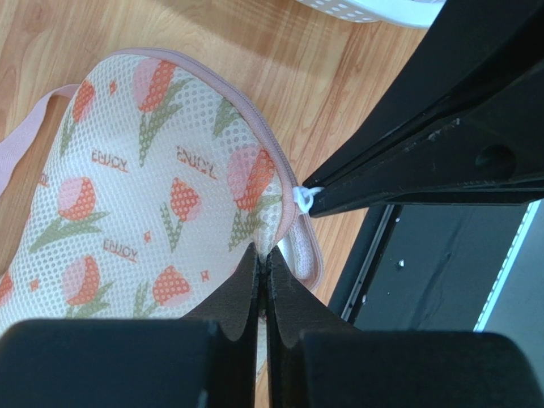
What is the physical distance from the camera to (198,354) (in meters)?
0.03

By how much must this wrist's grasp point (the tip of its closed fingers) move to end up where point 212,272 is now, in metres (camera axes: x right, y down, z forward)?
(-0.024, 0.011, 0.018)

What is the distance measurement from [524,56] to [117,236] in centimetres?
18.3

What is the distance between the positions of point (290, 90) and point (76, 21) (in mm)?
145

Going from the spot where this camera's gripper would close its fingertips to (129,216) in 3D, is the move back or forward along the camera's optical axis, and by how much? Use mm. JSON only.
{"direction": "forward", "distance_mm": 37}

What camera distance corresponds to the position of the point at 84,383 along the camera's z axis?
30mm

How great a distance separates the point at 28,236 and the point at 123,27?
0.467ft

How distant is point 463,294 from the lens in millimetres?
328

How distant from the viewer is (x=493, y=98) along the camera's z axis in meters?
0.07

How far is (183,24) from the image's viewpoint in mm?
243

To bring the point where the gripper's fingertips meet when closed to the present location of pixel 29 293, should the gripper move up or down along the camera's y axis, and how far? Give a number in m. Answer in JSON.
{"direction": "down", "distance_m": 0.031}

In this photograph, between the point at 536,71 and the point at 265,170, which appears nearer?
the point at 536,71

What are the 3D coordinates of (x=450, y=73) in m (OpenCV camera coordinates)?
(0.040, -0.029, 0.083)

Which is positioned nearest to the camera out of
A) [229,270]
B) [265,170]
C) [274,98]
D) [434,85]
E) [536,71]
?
[536,71]

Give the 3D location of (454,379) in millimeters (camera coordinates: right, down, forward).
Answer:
(15, 15, 31)

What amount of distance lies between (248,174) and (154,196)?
0.06m

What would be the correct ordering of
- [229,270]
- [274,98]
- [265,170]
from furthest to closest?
1. [274,98]
2. [229,270]
3. [265,170]

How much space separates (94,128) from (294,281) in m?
0.14

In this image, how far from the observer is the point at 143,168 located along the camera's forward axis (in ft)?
0.57

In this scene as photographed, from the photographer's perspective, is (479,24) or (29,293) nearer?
(479,24)

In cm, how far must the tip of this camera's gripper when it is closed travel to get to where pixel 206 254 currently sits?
3.2

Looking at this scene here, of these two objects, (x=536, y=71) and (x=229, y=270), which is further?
(x=229, y=270)

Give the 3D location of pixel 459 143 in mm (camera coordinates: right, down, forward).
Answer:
(43, -14, 84)

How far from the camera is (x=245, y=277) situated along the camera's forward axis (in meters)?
0.11

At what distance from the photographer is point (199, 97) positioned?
145 millimetres

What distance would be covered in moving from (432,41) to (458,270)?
285mm

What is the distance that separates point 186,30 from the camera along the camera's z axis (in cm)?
24.4
